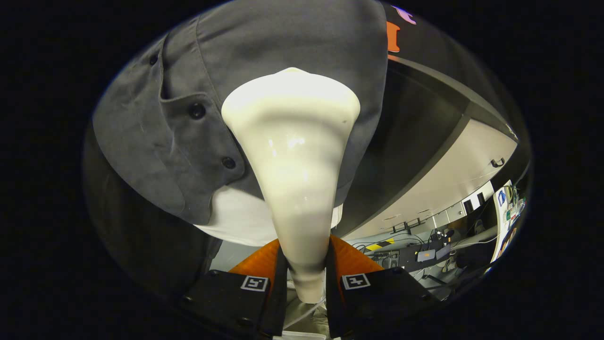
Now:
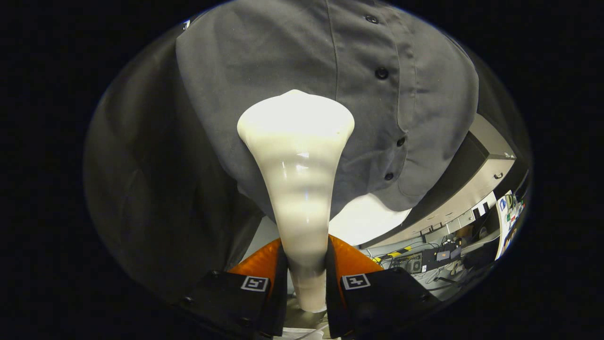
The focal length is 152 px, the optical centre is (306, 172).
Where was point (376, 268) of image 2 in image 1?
on the gripper
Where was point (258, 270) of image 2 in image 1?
on the gripper
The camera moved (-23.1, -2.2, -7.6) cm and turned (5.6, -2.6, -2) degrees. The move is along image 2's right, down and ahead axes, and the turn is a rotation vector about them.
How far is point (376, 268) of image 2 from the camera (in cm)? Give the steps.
Match in image 1: it moves with the camera, so can't triangulate
Depth by eye ≈ 7.2 cm
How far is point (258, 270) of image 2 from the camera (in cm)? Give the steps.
Match in image 1: it moves with the camera, so can't triangulate
Depth by eye ≈ 7.6 cm
